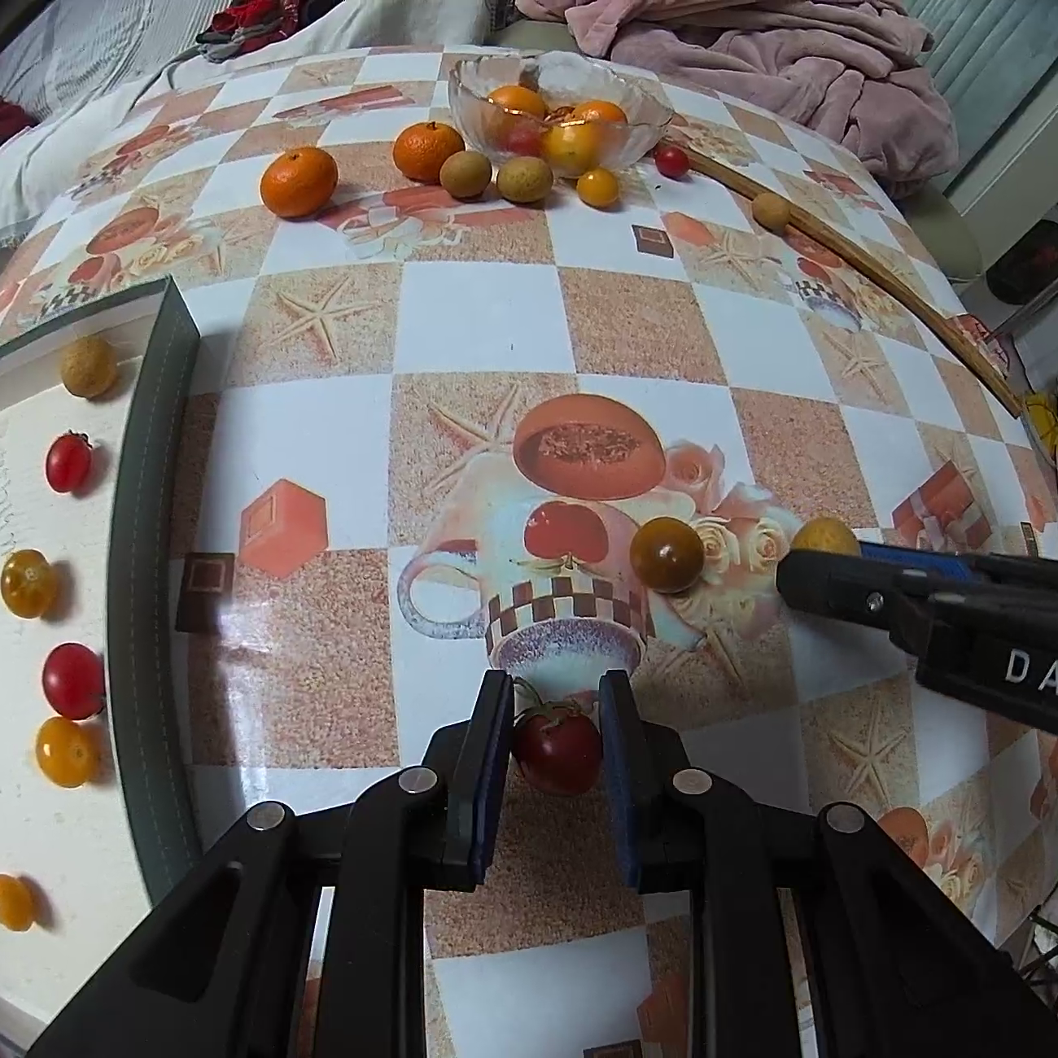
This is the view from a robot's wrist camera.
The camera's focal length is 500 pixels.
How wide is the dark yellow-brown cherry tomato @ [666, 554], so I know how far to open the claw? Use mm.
23 mm

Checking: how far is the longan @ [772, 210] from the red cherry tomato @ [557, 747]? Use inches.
12.2 in

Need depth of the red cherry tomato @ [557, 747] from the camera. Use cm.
11.0 cm

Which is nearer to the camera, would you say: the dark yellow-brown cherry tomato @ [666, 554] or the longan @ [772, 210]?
the dark yellow-brown cherry tomato

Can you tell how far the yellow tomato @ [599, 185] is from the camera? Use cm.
20.2 cm

